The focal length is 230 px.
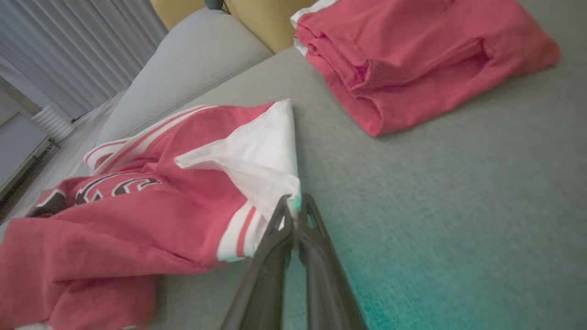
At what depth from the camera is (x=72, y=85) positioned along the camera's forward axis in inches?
116.00

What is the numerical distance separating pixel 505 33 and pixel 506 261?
5.44 inches

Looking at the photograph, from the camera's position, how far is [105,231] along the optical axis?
0.414ft

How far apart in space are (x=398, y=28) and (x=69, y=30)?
4139 mm

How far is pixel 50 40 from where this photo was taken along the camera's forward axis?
2583mm

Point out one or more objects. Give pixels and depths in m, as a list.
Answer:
- garment [137, 216]: 0.130 m

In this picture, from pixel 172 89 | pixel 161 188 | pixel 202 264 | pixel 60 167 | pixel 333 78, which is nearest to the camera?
pixel 202 264

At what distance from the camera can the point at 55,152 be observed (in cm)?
237.3

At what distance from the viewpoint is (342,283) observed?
0.201ft

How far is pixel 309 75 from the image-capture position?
0.808ft

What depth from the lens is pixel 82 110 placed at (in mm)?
3166

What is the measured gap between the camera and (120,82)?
3.114m

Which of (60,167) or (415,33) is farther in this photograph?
(60,167)

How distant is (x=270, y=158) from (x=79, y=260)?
0.118 meters

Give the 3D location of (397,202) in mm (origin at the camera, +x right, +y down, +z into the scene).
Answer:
(58, 11, 127)

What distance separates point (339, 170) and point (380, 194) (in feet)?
0.105

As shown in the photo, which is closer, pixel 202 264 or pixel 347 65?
pixel 202 264

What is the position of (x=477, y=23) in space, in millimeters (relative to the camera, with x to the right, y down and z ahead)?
(129, -113, 151)
